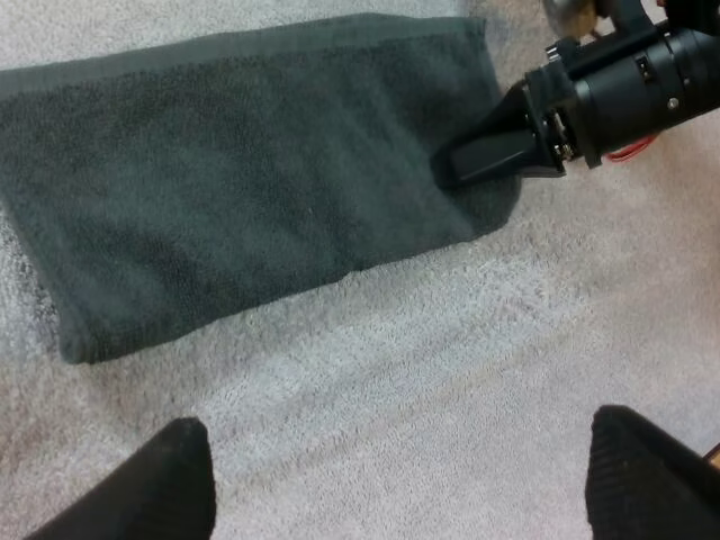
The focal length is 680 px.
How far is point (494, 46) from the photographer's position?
470 millimetres

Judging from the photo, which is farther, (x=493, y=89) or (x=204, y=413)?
(x=493, y=89)

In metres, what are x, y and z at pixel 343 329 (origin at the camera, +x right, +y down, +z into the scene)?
(-0.017, 0.025, 0.374)

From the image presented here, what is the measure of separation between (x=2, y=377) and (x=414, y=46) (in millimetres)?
297

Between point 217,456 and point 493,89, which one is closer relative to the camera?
point 217,456

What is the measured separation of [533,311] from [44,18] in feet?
1.043

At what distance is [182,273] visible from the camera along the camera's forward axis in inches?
13.27

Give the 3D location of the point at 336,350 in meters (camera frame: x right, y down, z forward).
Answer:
(-0.020, 0.037, 0.369)

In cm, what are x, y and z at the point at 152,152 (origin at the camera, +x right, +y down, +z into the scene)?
(-11.0, -6.4, 34.2)

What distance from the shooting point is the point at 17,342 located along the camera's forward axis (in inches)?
11.70

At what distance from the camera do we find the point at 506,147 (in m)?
0.387

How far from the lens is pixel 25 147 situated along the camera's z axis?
31.3 centimetres

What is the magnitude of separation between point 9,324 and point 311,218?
15.5 cm

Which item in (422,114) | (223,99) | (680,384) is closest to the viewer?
(223,99)

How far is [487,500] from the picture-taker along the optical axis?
0.399 m

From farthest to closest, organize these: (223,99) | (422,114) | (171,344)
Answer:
(422,114), (223,99), (171,344)

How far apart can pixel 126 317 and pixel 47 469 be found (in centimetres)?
7.3

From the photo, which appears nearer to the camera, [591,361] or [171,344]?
[171,344]

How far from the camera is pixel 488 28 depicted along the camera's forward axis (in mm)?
470

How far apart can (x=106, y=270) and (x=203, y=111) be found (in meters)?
0.098

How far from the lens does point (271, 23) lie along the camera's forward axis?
0.387m

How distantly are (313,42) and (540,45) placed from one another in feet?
0.601

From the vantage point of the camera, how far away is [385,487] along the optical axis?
0.369 metres
